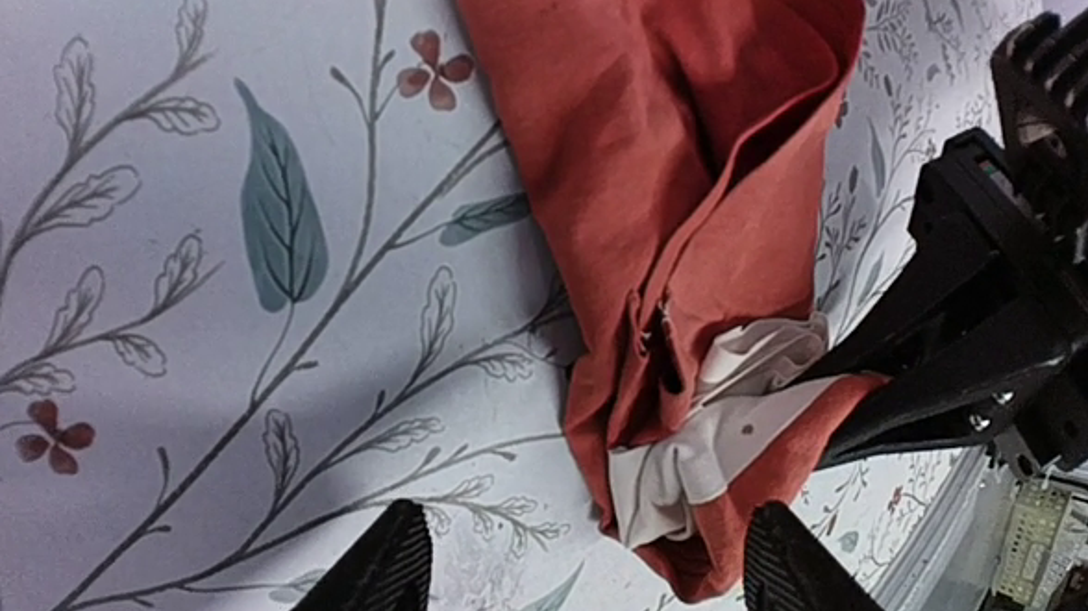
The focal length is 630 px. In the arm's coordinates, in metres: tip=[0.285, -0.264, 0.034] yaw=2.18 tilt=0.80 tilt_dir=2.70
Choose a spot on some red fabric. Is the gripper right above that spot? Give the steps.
Red fabric: pixel (668, 54)
Going straight down, the gripper lands at: (482, 465)
Error right in the picture ~ 0.043 m
Error up in the picture ~ 0.082 m
Picture right, in the arm's axes = (cos(yaw), sin(yaw)) = (cos(2.18), sin(2.18)) = (-0.572, 0.820)
Picture up, in the arm's axes = (-sin(yaw), cos(yaw)) = (-0.820, -0.572)
Move = error right * picture right + error up * picture up = 0.043 * (-0.572, 0.820) + 0.082 * (-0.820, -0.572) = (-0.092, -0.012) m
Goal = tip + move = (0.285, -0.264) + (-0.092, -0.012) = (0.193, -0.276) m
Length of the move = sqrt((-0.092)**2 + (-0.012)**2) = 0.093 m
Lined up (within 0.02 m)? 0.093 >= 0.02, so no
